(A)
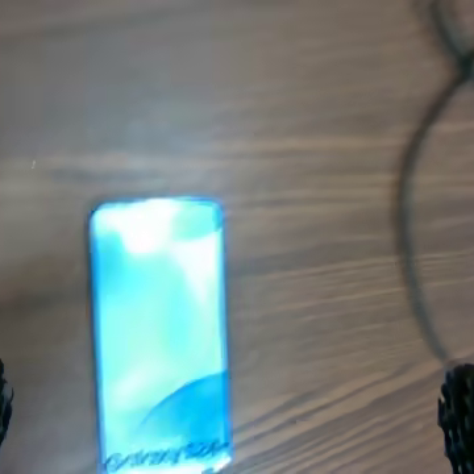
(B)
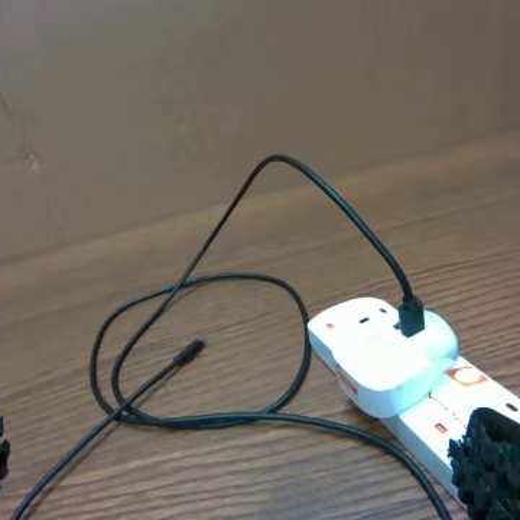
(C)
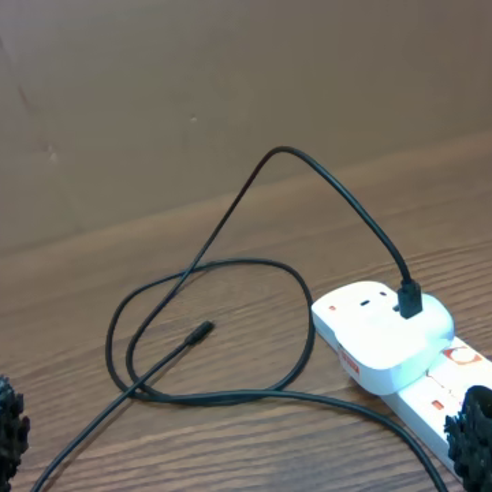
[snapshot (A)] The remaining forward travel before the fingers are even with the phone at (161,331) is 12.4 centimetres.
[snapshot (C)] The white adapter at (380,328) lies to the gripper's right.
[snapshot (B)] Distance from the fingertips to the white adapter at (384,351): 19.4 centimetres.
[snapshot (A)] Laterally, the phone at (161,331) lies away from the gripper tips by 2.9 centimetres left.
